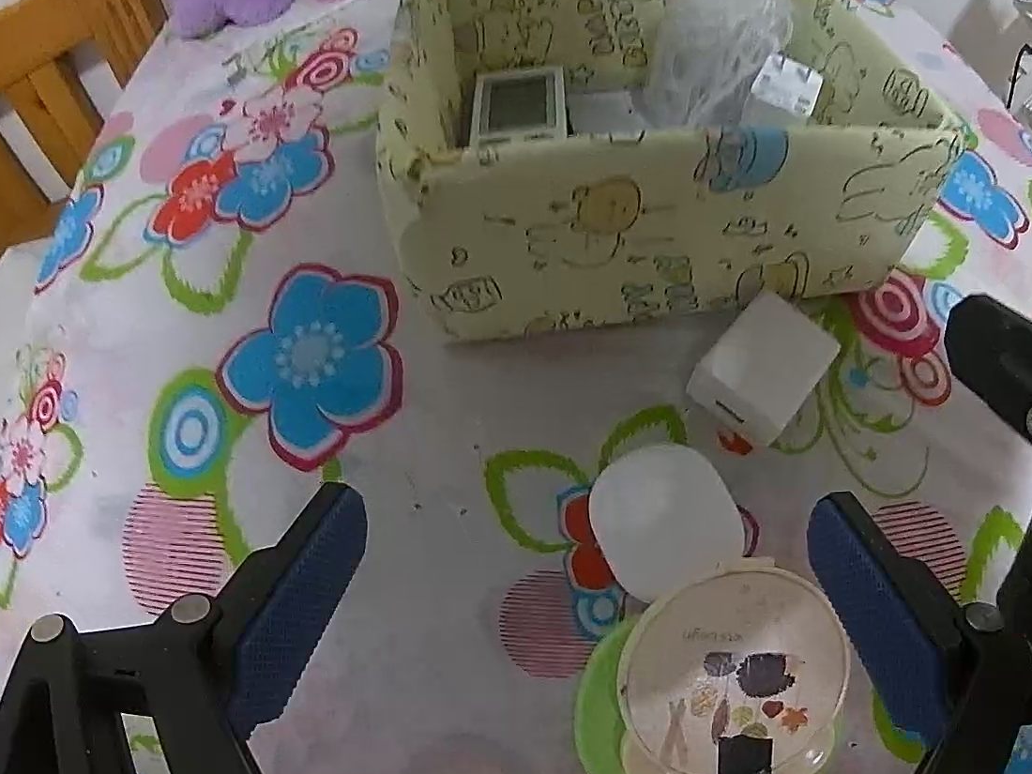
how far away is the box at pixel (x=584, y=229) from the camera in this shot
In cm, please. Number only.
16.9
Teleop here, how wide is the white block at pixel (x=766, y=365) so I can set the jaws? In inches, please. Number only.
1.5
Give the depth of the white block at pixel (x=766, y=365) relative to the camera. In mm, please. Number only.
200
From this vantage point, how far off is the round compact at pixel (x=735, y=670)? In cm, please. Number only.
14.6
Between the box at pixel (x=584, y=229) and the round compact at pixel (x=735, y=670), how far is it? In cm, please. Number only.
14.1
